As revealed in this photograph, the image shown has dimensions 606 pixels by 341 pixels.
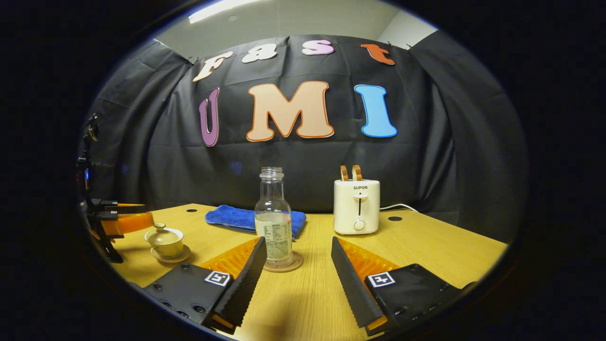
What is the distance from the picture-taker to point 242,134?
634 millimetres

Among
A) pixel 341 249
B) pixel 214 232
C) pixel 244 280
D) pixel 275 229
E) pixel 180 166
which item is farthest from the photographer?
pixel 180 166

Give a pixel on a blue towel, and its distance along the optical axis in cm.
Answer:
(246, 219), 40.4 cm

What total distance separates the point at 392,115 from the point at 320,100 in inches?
12.85

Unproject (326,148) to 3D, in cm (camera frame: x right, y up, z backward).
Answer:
(9.1, 11.5, -58.3)

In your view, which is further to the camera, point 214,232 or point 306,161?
point 306,161

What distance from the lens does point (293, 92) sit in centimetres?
59.3

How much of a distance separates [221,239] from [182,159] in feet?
2.371

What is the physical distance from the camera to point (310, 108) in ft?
1.897

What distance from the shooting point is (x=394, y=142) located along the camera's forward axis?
1.774 ft

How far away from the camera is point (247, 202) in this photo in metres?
0.664

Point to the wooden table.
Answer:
(440,246)

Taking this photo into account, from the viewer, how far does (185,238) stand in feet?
0.919

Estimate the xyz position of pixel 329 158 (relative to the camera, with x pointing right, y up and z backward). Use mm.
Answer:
(102, 71, -585)

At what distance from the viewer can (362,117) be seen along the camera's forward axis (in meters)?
0.558

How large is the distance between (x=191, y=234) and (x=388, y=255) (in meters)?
0.512

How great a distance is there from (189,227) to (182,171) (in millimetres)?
554

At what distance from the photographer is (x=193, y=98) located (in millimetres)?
697

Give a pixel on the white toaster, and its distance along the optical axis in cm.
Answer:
(356, 206), 35.7 cm

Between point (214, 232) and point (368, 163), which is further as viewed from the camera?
point (368, 163)
